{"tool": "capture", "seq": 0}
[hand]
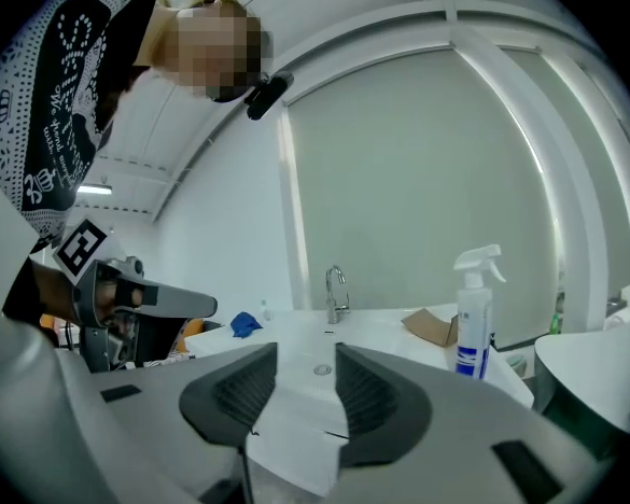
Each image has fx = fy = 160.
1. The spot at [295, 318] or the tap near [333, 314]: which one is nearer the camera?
tap near [333, 314]
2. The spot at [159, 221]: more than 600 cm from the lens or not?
no
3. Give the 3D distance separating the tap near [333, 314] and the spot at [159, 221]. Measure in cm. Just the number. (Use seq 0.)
404.9
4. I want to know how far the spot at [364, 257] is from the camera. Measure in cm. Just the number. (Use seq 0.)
86.9
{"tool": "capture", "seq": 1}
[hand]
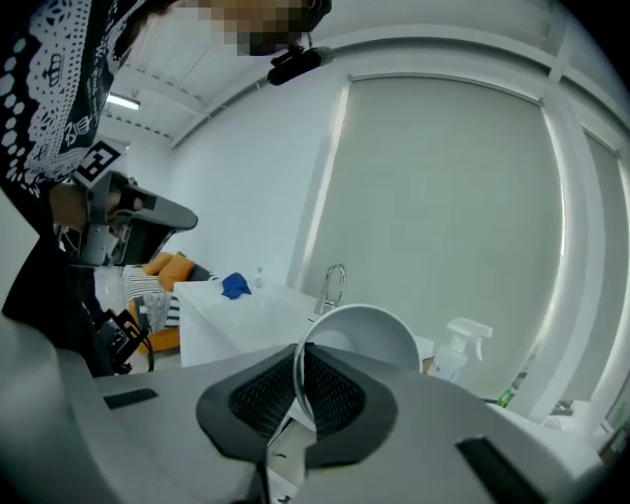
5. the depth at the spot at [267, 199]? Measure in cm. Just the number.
103.2
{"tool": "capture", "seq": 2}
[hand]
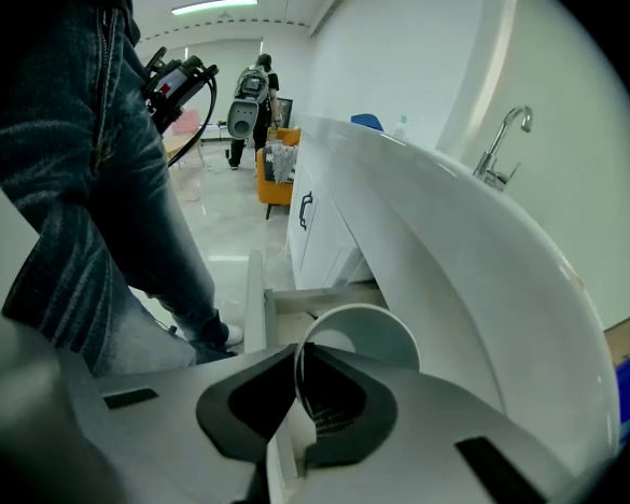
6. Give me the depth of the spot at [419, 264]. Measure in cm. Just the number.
12.9
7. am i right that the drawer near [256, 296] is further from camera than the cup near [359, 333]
yes
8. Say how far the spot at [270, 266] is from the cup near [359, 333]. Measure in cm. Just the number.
93.1
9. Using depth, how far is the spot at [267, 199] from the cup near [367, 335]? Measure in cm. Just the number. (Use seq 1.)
106.8
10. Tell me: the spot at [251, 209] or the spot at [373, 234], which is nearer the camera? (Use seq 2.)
spot at [373, 234]
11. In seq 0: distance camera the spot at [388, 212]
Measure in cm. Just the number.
82.6
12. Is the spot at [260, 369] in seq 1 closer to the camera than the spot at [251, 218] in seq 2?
yes
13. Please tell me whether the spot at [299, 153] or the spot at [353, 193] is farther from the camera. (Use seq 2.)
spot at [299, 153]
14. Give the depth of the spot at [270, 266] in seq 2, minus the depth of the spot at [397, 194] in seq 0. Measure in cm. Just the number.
18.6
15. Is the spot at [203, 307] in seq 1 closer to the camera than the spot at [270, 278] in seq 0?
yes
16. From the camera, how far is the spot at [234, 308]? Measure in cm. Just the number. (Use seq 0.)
111.9
